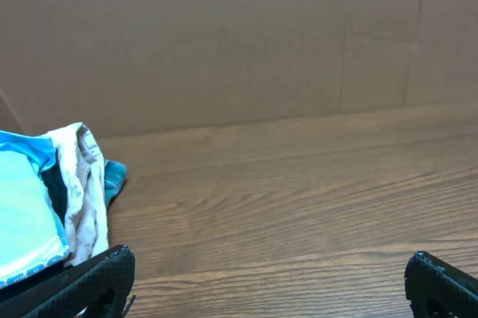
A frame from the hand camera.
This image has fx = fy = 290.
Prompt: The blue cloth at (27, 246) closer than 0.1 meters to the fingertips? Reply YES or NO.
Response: NO

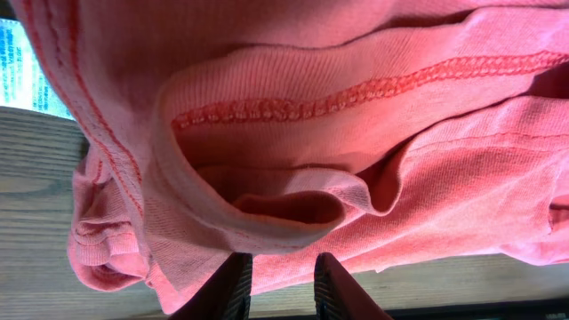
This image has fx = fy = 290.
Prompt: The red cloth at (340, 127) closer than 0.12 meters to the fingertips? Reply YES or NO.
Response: YES

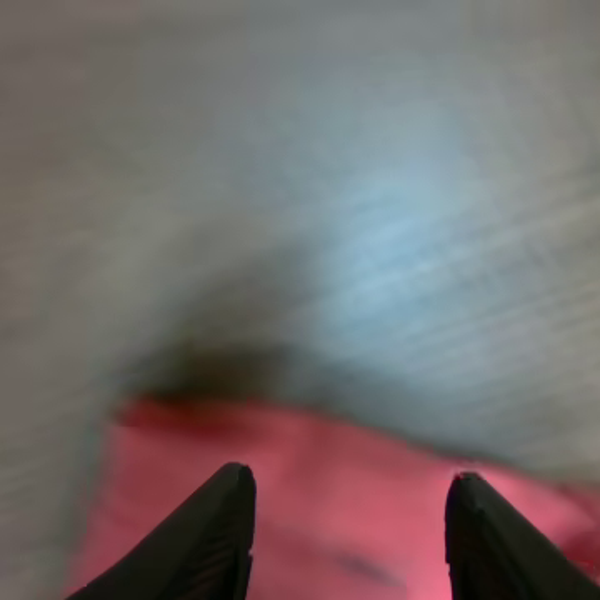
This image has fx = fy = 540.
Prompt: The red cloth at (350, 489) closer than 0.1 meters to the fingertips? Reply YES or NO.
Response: NO

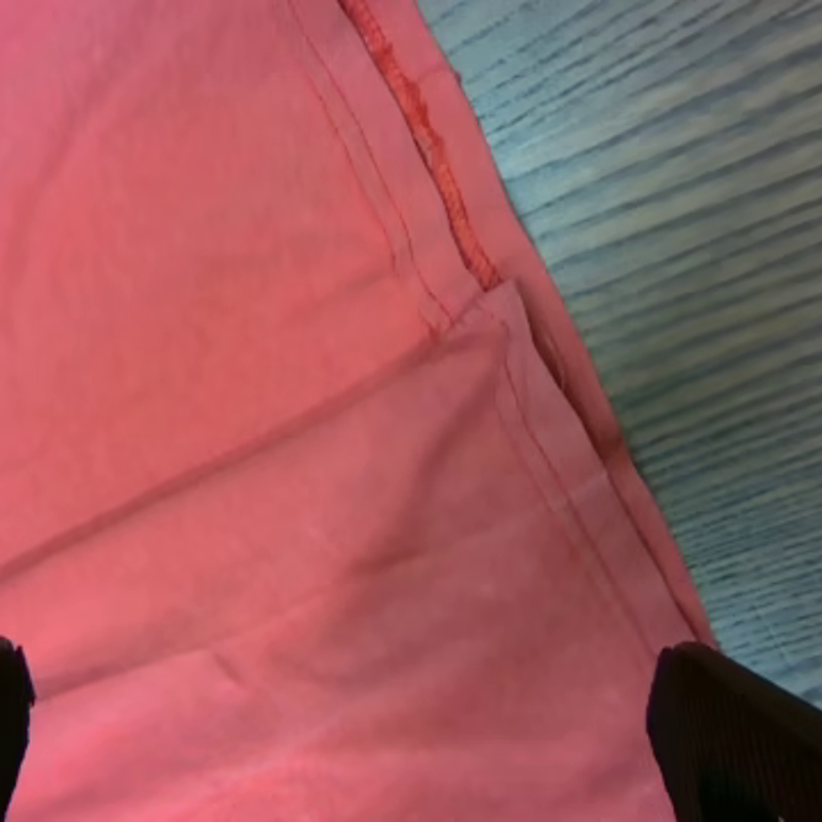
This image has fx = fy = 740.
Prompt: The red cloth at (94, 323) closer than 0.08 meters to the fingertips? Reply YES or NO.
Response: NO

